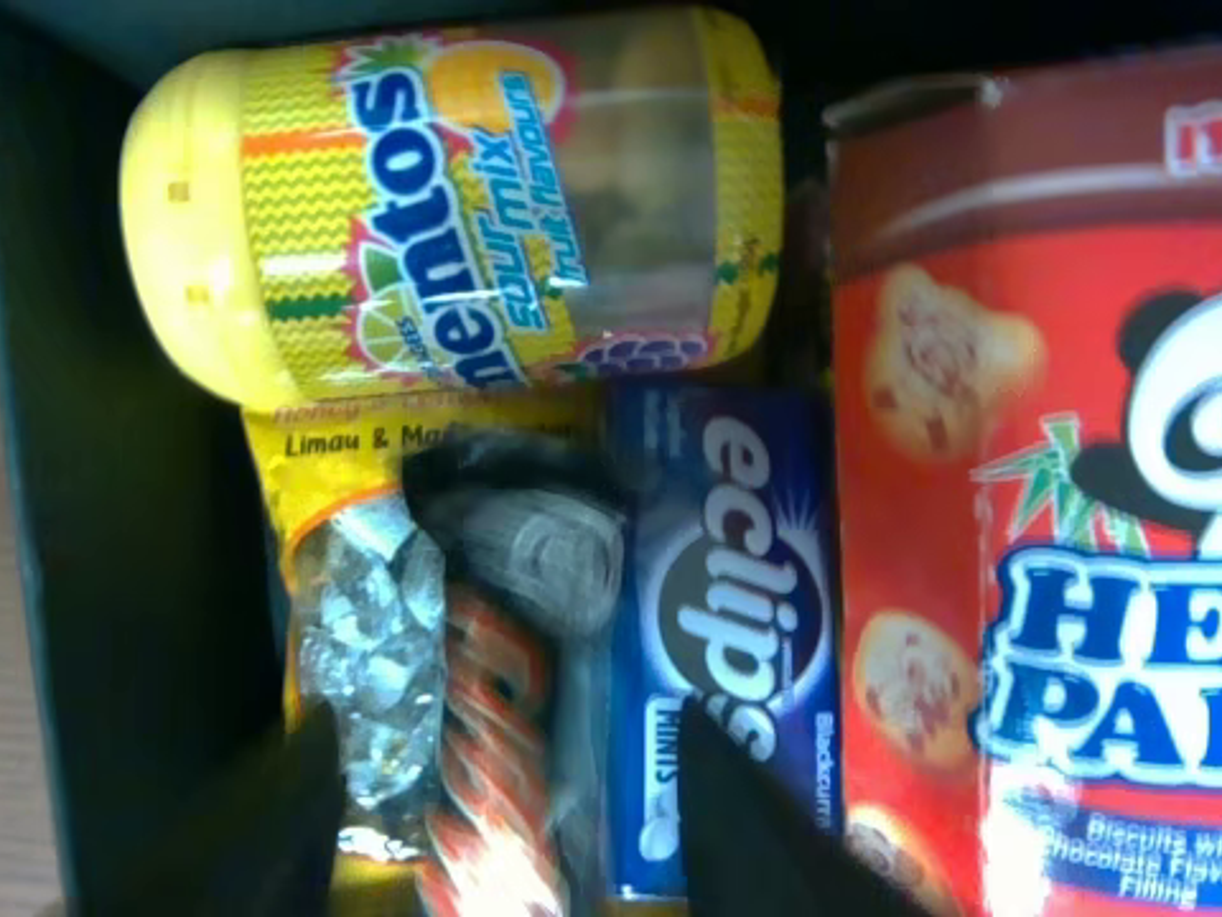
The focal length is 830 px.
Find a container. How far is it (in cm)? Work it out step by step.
Pixel: (462, 207)
Edges: (127, 241), (781, 177)
Size in pixels = sqrt((781 - 127)^2 + (241 - 177)^2) = 657 px
Physical size ≈ 9.4 cm
Depth = focal length * physical size / size in pixels = 830 * 9.4 / 657 = 11.9 cm
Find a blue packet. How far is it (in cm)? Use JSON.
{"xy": [726, 607], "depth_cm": 12.4}
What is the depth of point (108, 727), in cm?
12.6
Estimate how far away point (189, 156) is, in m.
0.115
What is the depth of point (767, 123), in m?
0.114
